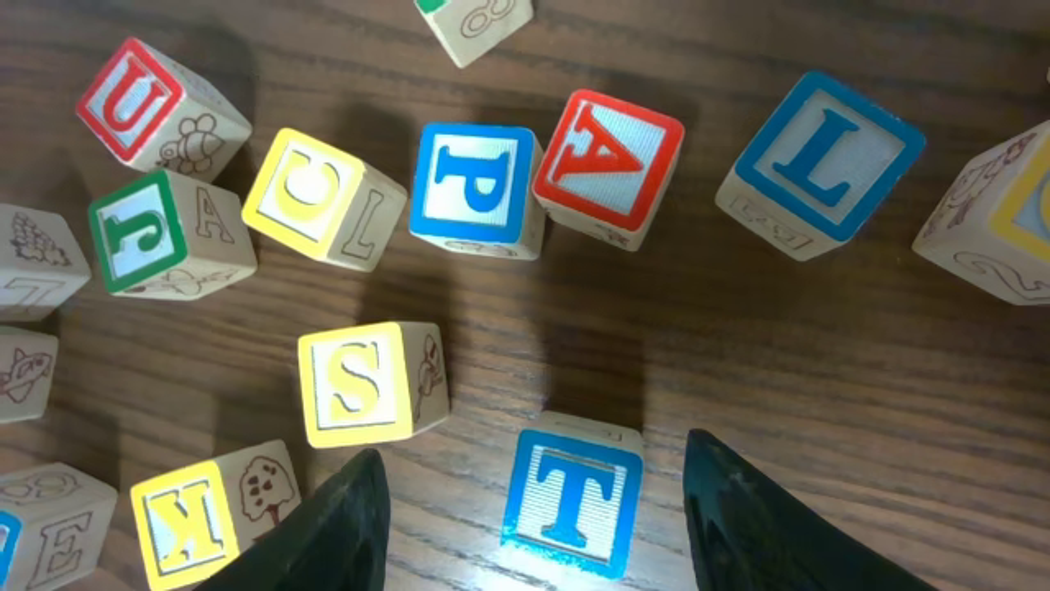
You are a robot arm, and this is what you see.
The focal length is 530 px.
What's the z-distance of the yellow block at <184, 519> from the camera? (Unit: mm) Digits only.
145
how wide would u say the yellow cube at <373, 380> is
(Unit: mm) Digits only.
40
what depth is the blue cube at <479, 215> at
(Unit: mm) Digits only.
135
